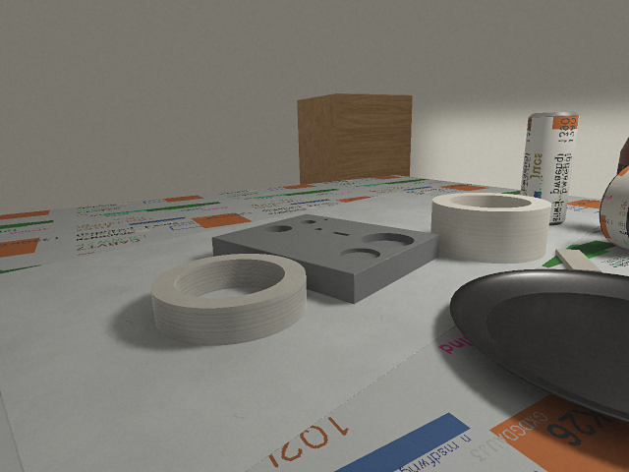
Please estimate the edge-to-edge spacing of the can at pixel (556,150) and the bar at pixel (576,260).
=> 11.7 cm
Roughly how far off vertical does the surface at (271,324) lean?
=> 0 degrees
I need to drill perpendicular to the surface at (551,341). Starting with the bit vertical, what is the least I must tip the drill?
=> 0 degrees
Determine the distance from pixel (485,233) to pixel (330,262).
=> 15.1 cm
